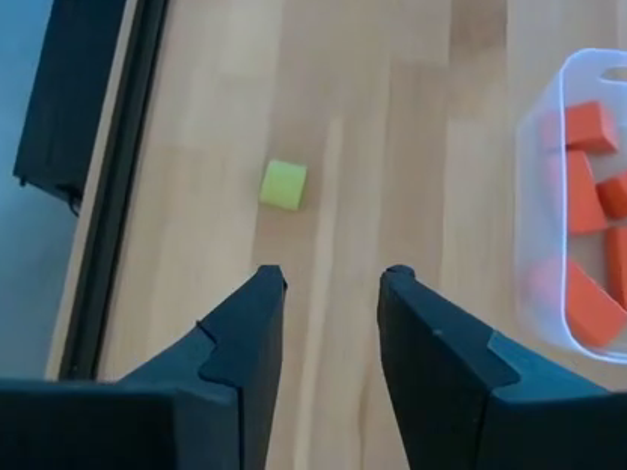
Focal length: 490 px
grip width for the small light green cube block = 32 millimeters
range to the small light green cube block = 381 millimeters
